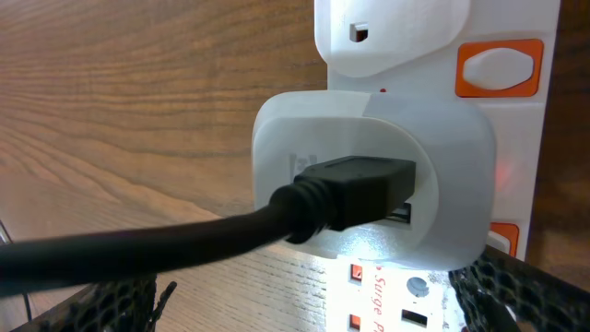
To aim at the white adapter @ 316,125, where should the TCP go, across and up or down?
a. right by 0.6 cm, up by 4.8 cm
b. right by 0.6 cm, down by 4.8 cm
a.
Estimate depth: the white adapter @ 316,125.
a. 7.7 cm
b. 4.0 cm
a.
